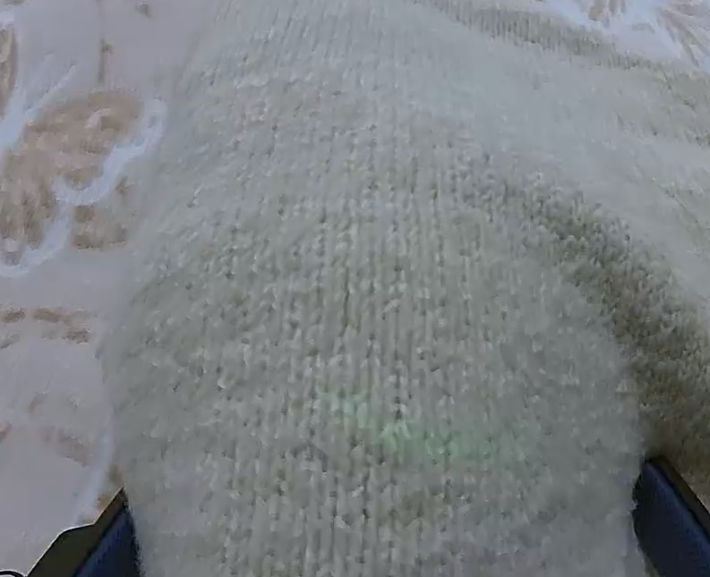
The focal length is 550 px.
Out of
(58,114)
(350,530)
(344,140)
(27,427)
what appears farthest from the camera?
(58,114)

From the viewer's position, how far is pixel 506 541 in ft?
0.271

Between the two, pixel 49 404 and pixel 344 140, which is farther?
pixel 49 404

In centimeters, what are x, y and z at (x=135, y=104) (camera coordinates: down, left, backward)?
(-5.9, 7.1, -15.8)

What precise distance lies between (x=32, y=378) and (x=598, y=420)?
0.465 feet

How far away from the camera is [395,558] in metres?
0.076

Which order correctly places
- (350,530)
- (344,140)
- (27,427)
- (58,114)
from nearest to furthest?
(350,530) < (344,140) < (27,427) < (58,114)

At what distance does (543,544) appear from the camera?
3.38 inches

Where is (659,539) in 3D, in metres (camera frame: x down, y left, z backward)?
(0.051, -0.061, -0.090)

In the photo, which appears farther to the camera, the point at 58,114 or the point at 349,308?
the point at 58,114

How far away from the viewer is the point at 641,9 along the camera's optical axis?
190 mm

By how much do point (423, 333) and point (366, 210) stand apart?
24 millimetres

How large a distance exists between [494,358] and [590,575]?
5.0 cm

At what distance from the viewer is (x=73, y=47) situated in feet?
0.538

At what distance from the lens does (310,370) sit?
3.35 inches

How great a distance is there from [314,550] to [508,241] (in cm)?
6.4

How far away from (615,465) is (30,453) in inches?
5.73

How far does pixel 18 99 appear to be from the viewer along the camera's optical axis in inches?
6.16

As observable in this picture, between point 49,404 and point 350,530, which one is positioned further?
point 49,404

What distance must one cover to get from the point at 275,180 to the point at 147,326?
36mm

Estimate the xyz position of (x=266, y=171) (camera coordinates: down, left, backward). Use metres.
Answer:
(-0.022, 0.017, -0.099)

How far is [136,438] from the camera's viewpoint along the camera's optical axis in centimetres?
9.7

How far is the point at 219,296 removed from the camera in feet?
0.302
